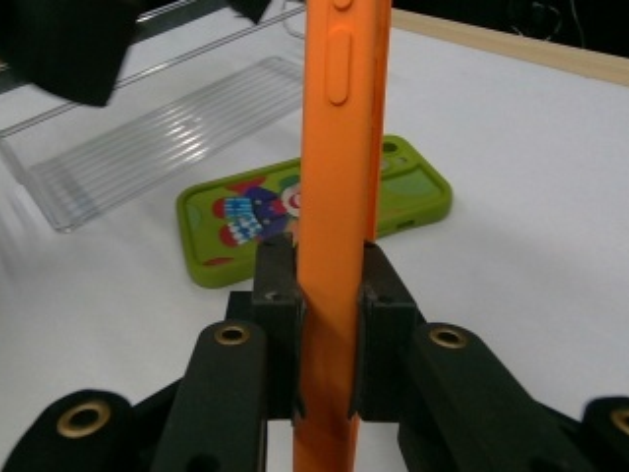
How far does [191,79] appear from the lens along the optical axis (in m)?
0.395

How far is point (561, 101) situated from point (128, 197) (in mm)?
313

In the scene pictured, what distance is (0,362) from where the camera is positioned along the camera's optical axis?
0.195 m

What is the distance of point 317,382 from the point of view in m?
0.082

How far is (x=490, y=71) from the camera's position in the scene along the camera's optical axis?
1.199ft

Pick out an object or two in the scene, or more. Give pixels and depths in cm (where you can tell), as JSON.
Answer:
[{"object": "clear tray", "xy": [142, 128]}, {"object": "orange case", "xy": [343, 197], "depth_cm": 7.3}]

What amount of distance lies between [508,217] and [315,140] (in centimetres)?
20.3

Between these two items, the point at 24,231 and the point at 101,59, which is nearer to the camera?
the point at 101,59

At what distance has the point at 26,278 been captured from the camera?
0.232m

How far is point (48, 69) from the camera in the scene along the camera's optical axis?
6.9cm

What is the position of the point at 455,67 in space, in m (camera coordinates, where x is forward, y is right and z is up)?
(0.374, 0.118, 0.143)

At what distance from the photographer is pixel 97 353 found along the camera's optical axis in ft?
0.643

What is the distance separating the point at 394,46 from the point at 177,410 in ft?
1.402

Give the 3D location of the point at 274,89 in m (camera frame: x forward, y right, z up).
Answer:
(0.370, -0.036, 0.127)

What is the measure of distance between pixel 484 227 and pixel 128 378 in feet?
0.643

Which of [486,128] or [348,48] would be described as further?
[486,128]

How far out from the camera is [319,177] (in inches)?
2.85
